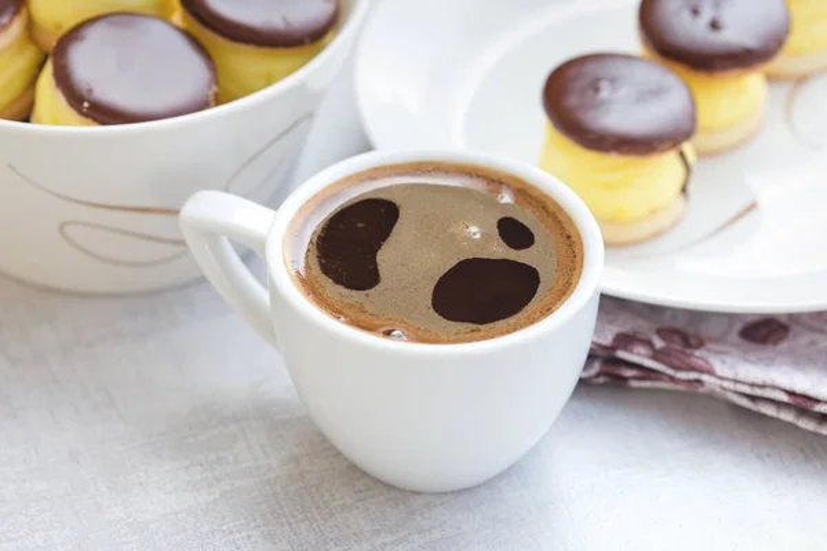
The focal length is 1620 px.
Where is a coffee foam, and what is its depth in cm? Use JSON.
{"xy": [436, 248], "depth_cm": 32.9}
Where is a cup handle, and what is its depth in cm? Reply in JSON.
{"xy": [223, 258], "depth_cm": 35.3}
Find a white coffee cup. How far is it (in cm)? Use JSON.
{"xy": [404, 379], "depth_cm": 30.7}
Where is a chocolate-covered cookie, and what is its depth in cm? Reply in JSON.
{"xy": [133, 70], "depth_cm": 36.0}
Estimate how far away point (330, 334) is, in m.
0.309
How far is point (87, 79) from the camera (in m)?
0.354
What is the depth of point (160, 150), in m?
0.357
